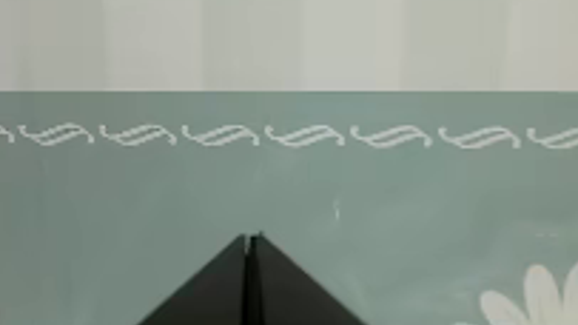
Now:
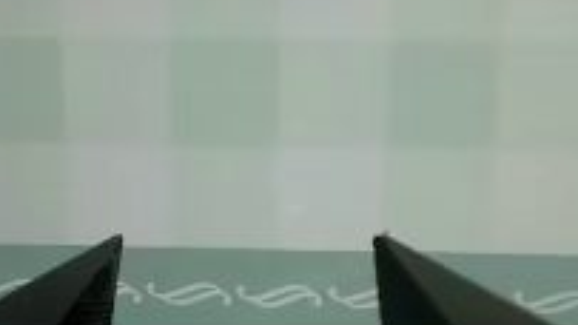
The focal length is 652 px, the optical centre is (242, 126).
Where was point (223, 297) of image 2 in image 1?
[252, 138]
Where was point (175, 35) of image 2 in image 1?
out of view
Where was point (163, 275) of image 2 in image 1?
[196, 118]
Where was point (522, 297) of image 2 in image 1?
[534, 134]
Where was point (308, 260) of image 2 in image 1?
[332, 102]
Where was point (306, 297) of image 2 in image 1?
[329, 137]
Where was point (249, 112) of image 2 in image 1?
out of view
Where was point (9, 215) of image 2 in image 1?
[52, 63]
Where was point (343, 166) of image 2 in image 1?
[364, 10]
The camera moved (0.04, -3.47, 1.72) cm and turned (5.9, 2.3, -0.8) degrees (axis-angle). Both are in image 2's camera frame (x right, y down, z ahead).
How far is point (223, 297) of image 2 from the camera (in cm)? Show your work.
In image 1: (252, 138)
Lens distortion: small
Corrected for the turn = (252, 138) rotated by (-5.9, -2.3, 0.8) degrees = (225, 206)
Shift in y = 206 - 297 = -91 px
Pixels from centre = 206 - 126 = 80 px
Depth = (focal length × move down - pixels from centre × move ahead) / shift = (652 × (-3.47) - 80 × 1.72) / (-91) = (-2262.44 - 137.6) / (-91) = -2400.04 / (-91) = 26.4 cm
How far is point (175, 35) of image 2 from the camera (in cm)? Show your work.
In image 1: out of view, so can't triangulate
Depth ≈ 24.9 cm
